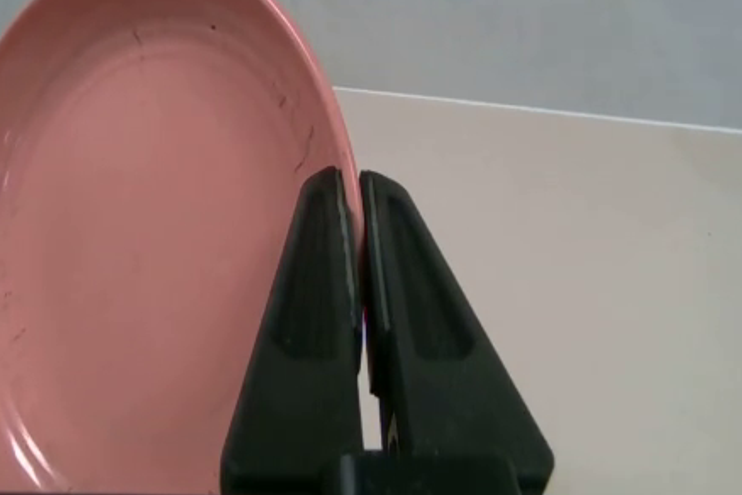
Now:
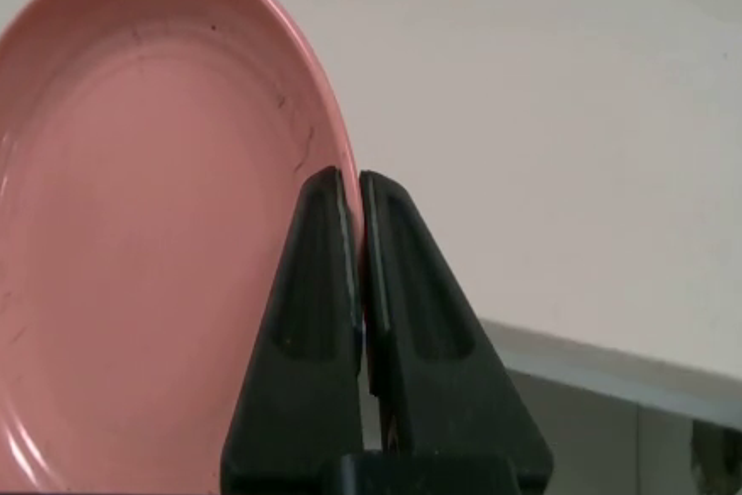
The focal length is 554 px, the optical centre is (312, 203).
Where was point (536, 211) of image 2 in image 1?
[536, 407]
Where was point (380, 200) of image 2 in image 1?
on the gripper
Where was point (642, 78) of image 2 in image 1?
[637, 246]
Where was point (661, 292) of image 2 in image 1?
out of view
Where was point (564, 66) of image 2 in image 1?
[568, 223]
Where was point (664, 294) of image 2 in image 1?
out of view
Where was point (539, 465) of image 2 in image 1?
on the gripper
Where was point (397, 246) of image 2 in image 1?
on the gripper
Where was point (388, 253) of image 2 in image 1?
on the gripper
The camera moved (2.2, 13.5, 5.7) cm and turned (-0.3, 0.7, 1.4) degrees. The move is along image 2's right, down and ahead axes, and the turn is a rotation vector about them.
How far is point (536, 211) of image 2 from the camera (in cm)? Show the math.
In image 1: (536, 407)
Lens distortion: small
Corrected for the turn = (536, 407) rotated by (0.3, -0.7, -1.4) degrees = (533, 397)
Parallax in y = 397 − 211 = 186 px
Pixels from centre = 397 − 203 = 194 px
Depth = (focal length × move down − pixels from centre × move ahead) / parallax = (554 × 13.5 − 194 × 5.7) / 186 = (7479 − 1105.8) / 186 = 6373.2 / 186 = 34.3 cm
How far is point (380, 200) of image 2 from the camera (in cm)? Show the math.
In image 1: it moves with the camera, so can't triangulate
Depth by eye ≈ 11.3 cm
